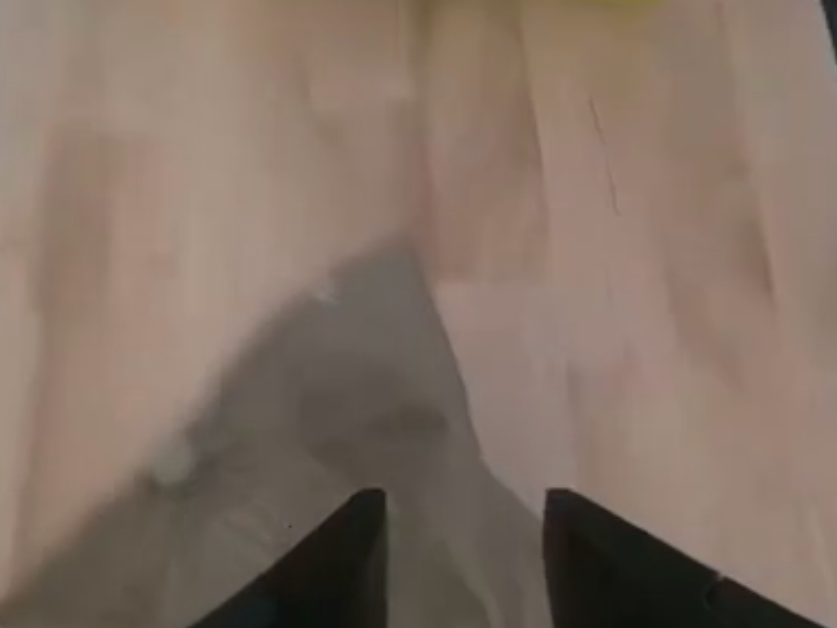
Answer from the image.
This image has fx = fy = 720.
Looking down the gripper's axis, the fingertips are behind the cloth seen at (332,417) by 14.1 cm.
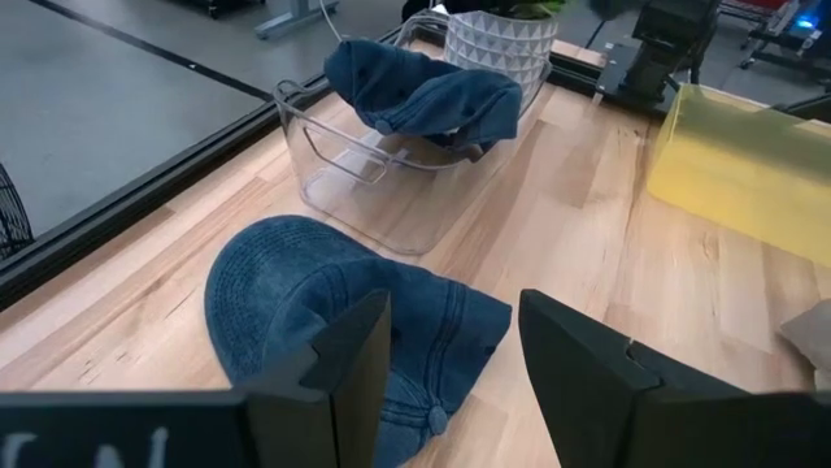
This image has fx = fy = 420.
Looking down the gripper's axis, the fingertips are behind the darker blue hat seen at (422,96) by 25.5 cm.
